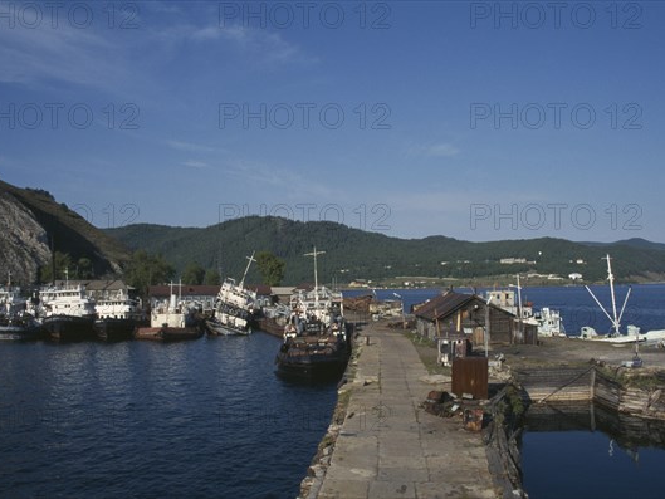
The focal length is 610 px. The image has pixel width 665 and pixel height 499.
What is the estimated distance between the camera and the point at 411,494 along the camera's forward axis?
1682cm

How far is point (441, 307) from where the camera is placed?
54.4 m

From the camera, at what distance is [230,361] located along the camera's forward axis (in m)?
61.2

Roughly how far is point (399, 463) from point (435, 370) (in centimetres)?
1863

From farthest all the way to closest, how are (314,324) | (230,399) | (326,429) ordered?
(314,324) → (230,399) → (326,429)

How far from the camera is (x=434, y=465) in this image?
19.3m

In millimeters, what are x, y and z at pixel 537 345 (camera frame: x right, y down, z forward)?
(17191, 8037, 50796)

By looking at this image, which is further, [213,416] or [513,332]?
[513,332]

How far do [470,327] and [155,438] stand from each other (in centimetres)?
2867

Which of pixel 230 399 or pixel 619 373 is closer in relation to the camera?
pixel 619 373

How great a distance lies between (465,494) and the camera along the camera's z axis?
661 inches

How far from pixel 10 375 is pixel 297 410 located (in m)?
29.2

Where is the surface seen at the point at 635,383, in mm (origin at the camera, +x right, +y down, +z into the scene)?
(17046, 7583, 33984)

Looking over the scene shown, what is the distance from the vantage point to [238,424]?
35.3 metres

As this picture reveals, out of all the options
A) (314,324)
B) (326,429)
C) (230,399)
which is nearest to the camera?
(326,429)

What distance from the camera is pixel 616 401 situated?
1340 inches

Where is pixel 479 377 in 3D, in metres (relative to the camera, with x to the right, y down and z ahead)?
(6.76, 5.90, 27.85)

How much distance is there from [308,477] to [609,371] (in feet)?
81.6

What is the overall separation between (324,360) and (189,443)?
18.3 meters

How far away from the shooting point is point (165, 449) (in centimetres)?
3030

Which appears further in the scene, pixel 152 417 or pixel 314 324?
pixel 314 324

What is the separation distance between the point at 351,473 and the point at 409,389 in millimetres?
13634

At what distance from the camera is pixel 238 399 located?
4245 centimetres
